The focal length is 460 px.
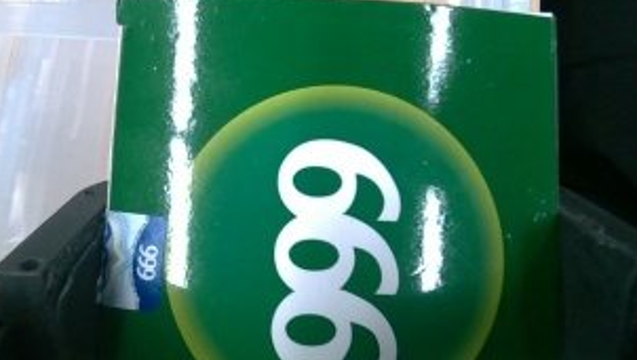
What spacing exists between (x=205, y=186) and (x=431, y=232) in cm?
3.7

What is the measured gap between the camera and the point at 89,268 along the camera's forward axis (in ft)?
0.23

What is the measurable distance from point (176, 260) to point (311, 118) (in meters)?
0.03

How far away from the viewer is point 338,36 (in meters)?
0.08

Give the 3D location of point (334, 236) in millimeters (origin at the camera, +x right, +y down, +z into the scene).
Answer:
(2, 9, 74)

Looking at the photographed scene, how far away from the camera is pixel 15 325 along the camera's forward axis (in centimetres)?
6.1

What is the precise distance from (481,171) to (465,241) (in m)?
0.01

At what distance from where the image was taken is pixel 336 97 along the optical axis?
0.08 meters

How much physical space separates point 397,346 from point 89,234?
0.175 feet

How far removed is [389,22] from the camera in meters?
0.08

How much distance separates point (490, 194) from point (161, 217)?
0.177 feet

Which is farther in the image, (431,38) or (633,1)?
(633,1)

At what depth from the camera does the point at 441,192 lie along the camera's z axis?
3.02 inches

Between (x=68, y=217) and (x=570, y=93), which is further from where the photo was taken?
(x=570, y=93)

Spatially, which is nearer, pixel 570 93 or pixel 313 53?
pixel 313 53

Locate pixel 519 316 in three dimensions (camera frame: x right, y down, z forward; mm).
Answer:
(32, 22, 78)

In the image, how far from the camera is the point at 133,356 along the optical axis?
0.07 meters

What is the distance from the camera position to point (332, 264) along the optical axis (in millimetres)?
74

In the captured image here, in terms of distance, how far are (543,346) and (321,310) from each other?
0.04m

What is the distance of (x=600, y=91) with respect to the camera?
0.30 metres

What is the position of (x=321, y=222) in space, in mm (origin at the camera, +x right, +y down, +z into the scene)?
(0, 7, 74)
